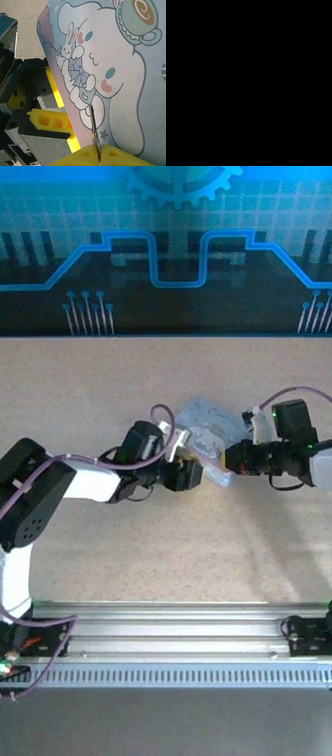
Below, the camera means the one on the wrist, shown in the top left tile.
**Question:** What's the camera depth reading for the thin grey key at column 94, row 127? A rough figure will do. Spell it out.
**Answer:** Ten centimetres.

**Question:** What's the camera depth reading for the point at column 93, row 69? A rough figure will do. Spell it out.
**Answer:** Eleven centimetres.

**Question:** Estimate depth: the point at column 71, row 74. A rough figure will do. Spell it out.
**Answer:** Twelve centimetres.

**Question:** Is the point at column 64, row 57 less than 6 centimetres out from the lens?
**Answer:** No.

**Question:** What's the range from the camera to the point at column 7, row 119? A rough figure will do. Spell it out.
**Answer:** Fifteen centimetres.

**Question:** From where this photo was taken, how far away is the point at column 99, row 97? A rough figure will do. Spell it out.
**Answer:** Ten centimetres.

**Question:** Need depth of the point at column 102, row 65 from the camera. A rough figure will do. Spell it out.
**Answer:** Ten centimetres.

